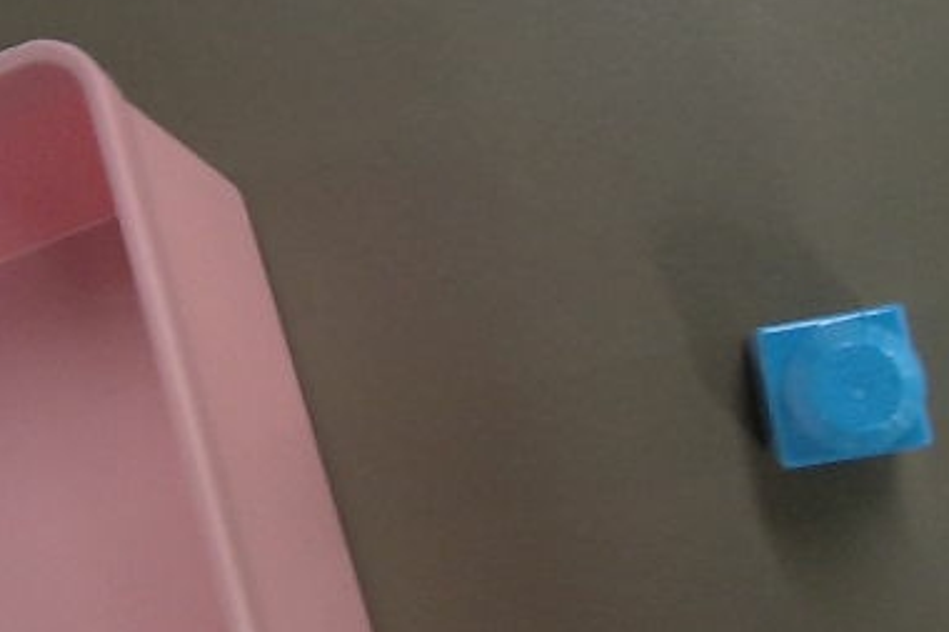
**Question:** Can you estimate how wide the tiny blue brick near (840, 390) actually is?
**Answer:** 3.6 cm

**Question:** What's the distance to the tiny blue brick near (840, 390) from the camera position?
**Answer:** 23.5 cm

